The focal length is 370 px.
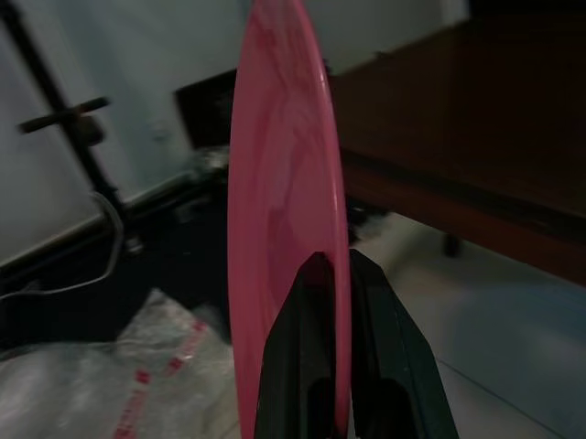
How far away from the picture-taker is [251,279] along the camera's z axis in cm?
19.0

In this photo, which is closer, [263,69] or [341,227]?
[341,227]

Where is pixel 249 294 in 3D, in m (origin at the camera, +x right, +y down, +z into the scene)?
(-0.022, 0.040, 0.192)

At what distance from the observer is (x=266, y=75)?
149 mm

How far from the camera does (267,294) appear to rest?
167mm

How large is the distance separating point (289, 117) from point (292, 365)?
9.3cm

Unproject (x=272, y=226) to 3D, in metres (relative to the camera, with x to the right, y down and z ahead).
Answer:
(-0.009, 0.004, 0.163)

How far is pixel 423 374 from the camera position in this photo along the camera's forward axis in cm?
6.7

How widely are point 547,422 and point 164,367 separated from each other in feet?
2.786

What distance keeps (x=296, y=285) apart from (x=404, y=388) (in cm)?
3.1

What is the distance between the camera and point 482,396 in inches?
34.18

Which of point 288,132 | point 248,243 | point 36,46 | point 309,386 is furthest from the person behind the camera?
point 36,46

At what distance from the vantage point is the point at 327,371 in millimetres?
67

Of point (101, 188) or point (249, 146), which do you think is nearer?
point (249, 146)

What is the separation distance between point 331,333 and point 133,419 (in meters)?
0.766

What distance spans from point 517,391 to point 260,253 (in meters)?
0.957

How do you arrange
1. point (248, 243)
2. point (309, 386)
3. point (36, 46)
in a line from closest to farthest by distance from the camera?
point (309, 386), point (248, 243), point (36, 46)

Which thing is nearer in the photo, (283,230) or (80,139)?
(283,230)

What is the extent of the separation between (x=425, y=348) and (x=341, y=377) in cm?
1.7

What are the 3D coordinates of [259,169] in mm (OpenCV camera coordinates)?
(-15, -22, 172)

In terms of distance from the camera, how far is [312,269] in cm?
9.0

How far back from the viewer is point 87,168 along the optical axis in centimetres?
110.9

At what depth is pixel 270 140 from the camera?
0.514 feet
